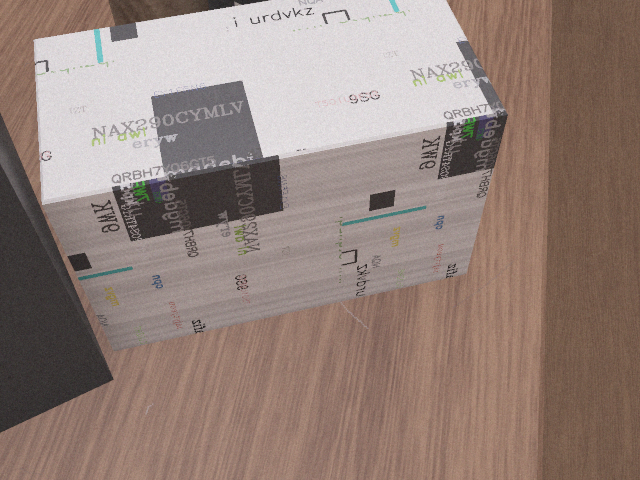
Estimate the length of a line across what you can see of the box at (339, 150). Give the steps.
Real size ≈ 12.4 cm
Endpoints: (42, 200), (505, 123)
Size in the image = √((505 − 42)² + (200 − 123)²) = 469 px
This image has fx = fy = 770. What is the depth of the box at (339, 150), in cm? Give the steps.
Distance = focal length × real size / size in the image = 770 × 12.4 / 469 = 20.4 cm
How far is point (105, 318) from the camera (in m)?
0.242
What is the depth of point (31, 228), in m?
0.185
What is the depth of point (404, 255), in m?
0.255
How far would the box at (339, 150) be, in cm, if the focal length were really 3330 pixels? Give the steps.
Distance = focal length × real size / size in the image = 3330 × 12.4 / 469 = 88.0 cm
